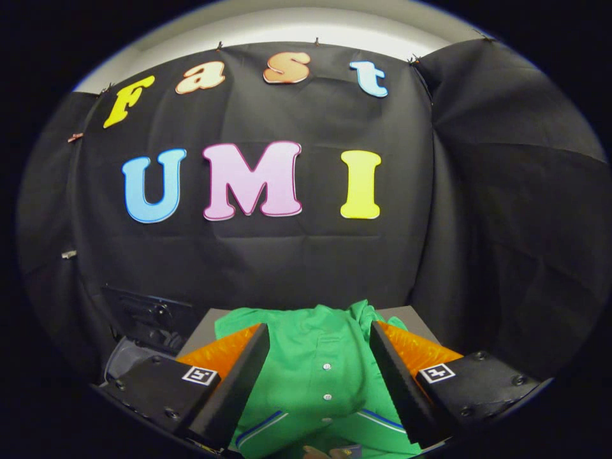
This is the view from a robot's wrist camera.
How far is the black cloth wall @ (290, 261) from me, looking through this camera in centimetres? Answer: 79.2 centimeters
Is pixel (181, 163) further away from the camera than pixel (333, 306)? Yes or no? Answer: no
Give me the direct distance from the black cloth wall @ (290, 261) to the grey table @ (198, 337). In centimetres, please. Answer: 53.8 centimeters
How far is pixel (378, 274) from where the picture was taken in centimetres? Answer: 85.7 centimeters
